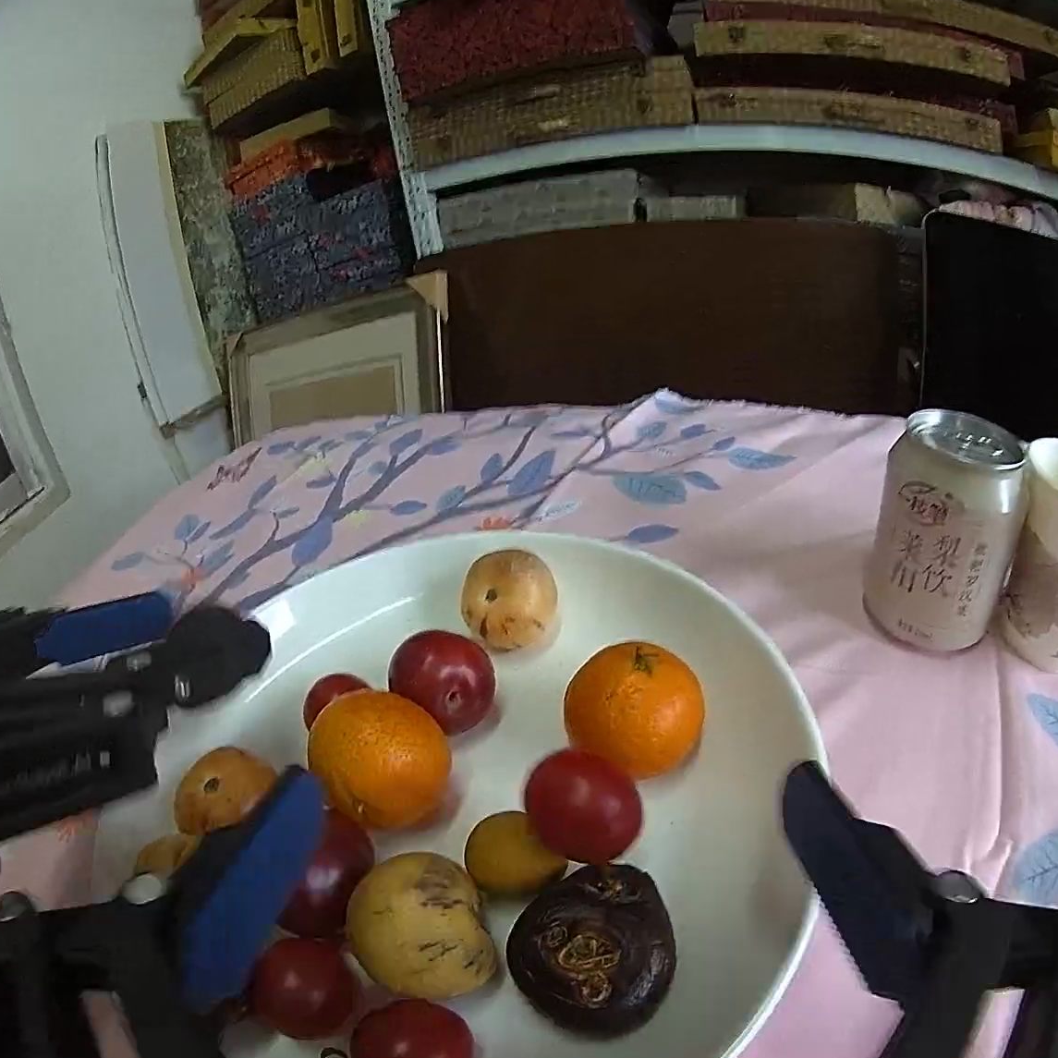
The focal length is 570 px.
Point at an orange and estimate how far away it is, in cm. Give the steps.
Pixel: (635, 709)
Edge pixels: (575, 673), (699, 741)
Apparent size = sqrt((699 - 575)^2 + (741 - 673)^2) = 141 px
True size ≈ 4.5 cm
Depth = focal length * true size / apparent size = 570 * 4.5 / 141 = 18.2 cm
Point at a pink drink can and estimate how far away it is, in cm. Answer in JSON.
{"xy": [946, 530], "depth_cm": 17.3}
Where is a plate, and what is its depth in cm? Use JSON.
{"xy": [718, 626], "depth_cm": 19.8}
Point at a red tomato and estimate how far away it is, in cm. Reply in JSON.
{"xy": [584, 806], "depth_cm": 13.0}
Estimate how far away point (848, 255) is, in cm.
68.9
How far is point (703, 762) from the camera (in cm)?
17.7
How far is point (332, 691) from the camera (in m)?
0.197
